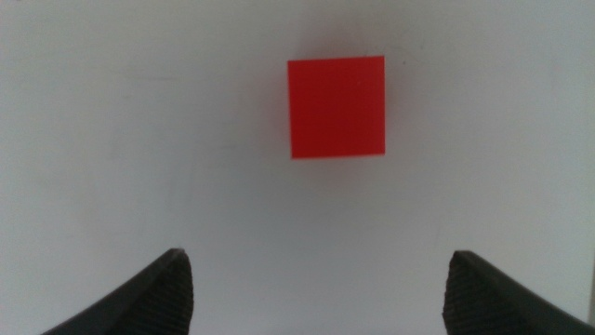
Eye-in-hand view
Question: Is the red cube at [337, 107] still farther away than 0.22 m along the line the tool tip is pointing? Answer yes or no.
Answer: no

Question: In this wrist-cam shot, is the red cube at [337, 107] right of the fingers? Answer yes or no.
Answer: yes

